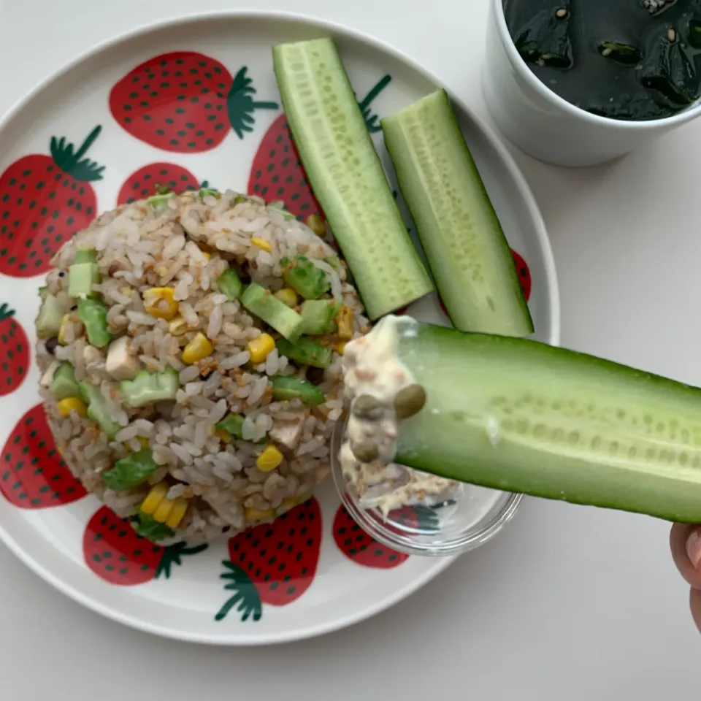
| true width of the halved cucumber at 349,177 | 24 mm |
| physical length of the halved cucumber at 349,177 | 97 mm |
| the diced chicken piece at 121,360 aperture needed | 10 mm |
